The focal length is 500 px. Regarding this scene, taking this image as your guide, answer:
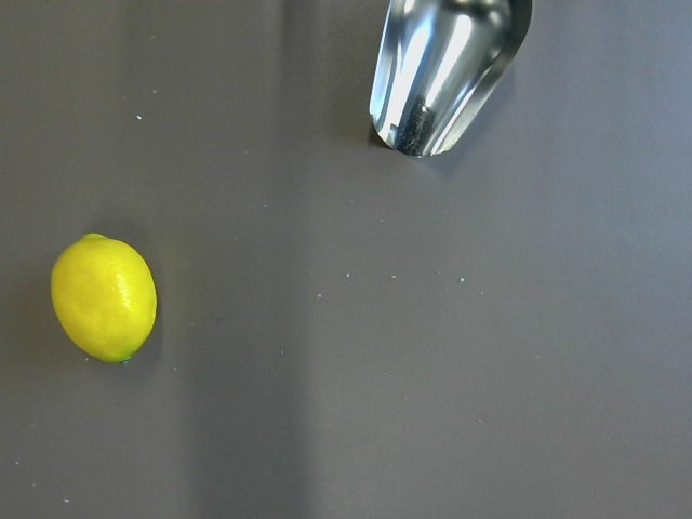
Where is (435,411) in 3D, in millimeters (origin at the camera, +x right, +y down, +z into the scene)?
(67, 117, 381)

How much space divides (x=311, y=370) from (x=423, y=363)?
0.085 m

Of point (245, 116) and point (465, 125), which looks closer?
point (465, 125)

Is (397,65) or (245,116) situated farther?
(245,116)

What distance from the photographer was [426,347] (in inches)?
15.04

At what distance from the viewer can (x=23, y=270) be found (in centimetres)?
39.0

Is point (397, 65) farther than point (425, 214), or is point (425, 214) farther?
point (425, 214)

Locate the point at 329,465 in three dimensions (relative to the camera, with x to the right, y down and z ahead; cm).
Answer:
(-1.4, 15.9, 38.2)

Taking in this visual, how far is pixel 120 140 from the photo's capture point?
0.390m

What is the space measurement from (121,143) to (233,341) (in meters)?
0.177

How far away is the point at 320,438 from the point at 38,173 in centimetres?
30.1

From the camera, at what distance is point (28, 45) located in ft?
1.287

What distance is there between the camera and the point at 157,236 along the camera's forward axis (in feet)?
1.274

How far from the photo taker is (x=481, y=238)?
38.3cm

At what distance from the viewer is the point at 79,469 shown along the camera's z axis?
38.6cm

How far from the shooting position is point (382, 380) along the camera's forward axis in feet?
1.255

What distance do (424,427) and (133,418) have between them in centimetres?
22.4

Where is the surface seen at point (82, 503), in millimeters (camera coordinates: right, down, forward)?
(-205, 190, 385)

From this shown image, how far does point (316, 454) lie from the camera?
383 mm

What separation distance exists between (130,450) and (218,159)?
0.771 feet

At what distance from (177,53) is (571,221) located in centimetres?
33.1
